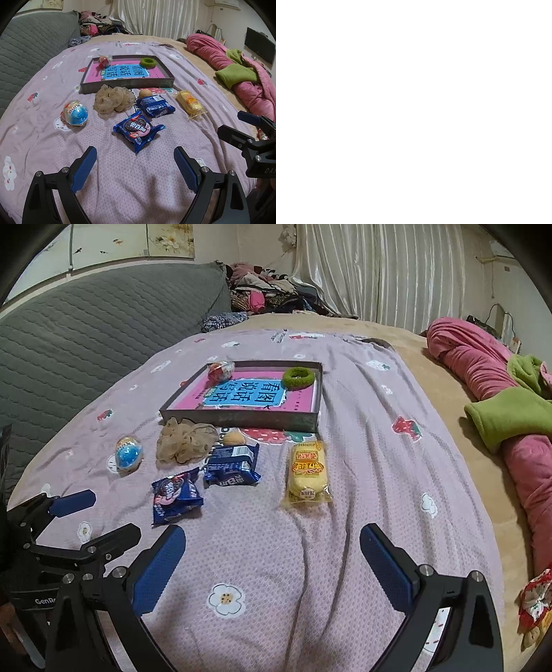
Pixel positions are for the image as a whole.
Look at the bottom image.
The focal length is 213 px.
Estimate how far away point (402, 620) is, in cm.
12.6
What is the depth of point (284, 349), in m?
0.60
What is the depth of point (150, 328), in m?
0.76
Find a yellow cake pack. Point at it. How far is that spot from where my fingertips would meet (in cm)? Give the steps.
Where the fingertips would meet: at (276, 523), depth ≈ 12.9 cm
Yellow cake pack: at (306, 472), depth ≈ 22.6 cm
Forward = object depth − fingertip depth = 22.6 − 12.9 = 9.7 cm
Right of the fingertips ≈ 3.4 cm
Down from the fingertips ≈ -2.8 cm
Distance = √(forward² + right² + down²) = √(9.7² + 3.4² + (-2.8)²) = 10.7 cm
